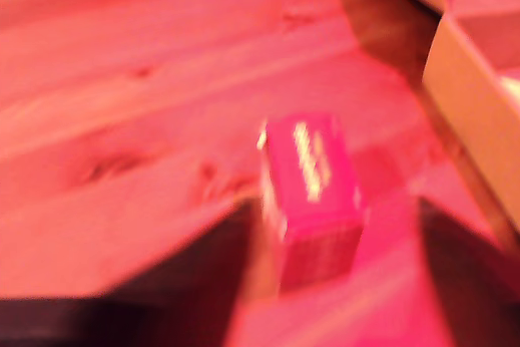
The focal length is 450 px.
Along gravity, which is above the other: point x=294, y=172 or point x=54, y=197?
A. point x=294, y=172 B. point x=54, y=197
A
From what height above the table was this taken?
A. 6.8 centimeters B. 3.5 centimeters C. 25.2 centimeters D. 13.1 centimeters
C
